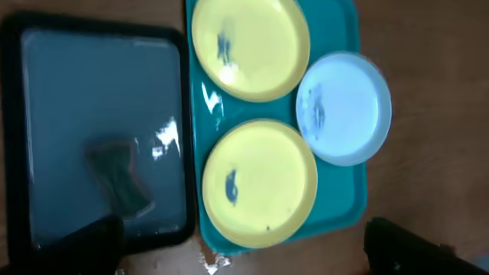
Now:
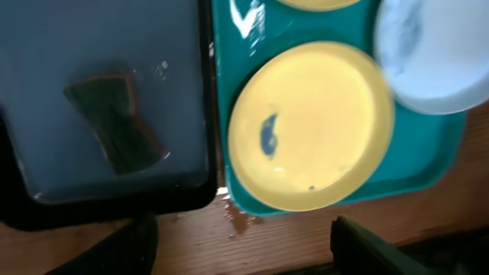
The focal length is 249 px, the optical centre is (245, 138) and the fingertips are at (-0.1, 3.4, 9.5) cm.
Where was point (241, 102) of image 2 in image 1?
[210, 161]
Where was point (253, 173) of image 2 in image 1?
[221, 217]
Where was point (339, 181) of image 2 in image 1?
[287, 221]
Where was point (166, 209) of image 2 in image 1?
[149, 246]
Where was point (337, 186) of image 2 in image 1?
[286, 226]
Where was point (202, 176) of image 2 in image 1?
[181, 221]
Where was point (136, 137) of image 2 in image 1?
[133, 188]
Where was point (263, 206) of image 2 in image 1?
[230, 245]
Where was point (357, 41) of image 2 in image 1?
[286, 120]
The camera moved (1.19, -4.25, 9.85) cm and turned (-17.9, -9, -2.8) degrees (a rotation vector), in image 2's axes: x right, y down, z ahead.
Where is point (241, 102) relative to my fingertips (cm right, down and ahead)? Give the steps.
Match in image 1: (210, 161)
Lens distortion: small
Without the rotation = (210, 161) rotated by (17.9, 9, 2.8) degrees = (250, 81)
Disparity in y = 81 - 102 = -21 px
Pixels from centre = 81 - 138 = -57 px
Depth = (focal length · move down - pixels from centre · move ahead) / disparity = (249 · (-4.25) - (-57) · 9.85) / (-21) = (-1058.25 - (-561.45)) / (-21) = -496.8 / (-21) = 23.7 cm
Right of the camera = (x - centre x) · depth / focal length = (241 - 245) · 23.7 / 249 = -0.4 cm
Down from the camera = (y - centre y) · depth / focal length = (102 - 138) · 23.7 / 249 = -3.4 cm
From the fingertips = (right, down, depth) - fingertips = (-0.4, -3.4, 23.7) - (-0.1, 3.4, 9.5) = (-0.3, -6.8, 14.2) cm
Between the fingers? no
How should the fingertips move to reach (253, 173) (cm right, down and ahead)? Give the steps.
Match in image 1: (221, 217)
Lens distortion: small
Without the rotation = (221, 217) rotated by (17.9, 9, 2.8) degrees = (259, 136)
Disparity in y = 136 - 173 = -37 px
Pixels from centre = 136 - 138 = -2 px
Depth = (focal length · move down - pixels from centre · move ahead) / disparity = (249 · (-4.25) - (-2) · 9.85) / (-37) = (-1058.25 - (-19.7)) / (-37) = -1038.55 / (-37) = 28.1 cm
Right of the camera = (x - centre x) · depth / focal length = (253 - 245) · 28.1 / 249 = 0.9 cm
Down from the camera = (y - centre y) · depth / focal length = (173 - 138) · 28.1 / 249 = 3.9 cm
From the fingertips = (right, down, depth) - fingertips = (0.9, 3.9, 28.1) - (-0.1, 3.4, 9.5) = (1.0, 0.5, 18.6) cm
Between the fingers? no
